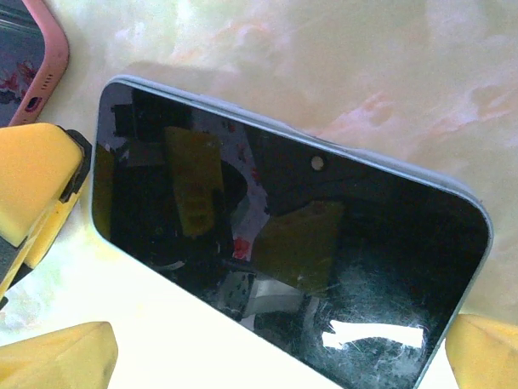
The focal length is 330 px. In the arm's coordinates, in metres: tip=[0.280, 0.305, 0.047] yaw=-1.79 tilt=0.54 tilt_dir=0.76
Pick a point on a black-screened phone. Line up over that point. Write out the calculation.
Black-screened phone: pixel (290, 247)
Where the gripper would land: (308, 304)
Error right in the picture ≈ -0.006 m
Error up in the picture ≈ 0.019 m
Picture right, in the arm's axes = (cos(yaw), sin(yaw)) = (cos(-1.79), sin(-1.79)) = (-0.217, -0.976)
Picture up, in the arm's axes = (-sin(yaw), cos(yaw)) = (0.976, -0.217)
Move = error right × picture right + error up × picture up = -0.006 × (-0.217, -0.976) + 0.019 × (0.976, -0.217) = (0.020, 0.002) m
Goal = tip + move = (0.280, 0.305) + (0.020, 0.002) = (0.300, 0.307) m
Distance to move = √(0.020² + 0.002²) = 0.02010 m
Lined up already (within 0.02 m)? 0.02010 ≥ 0.02, so no
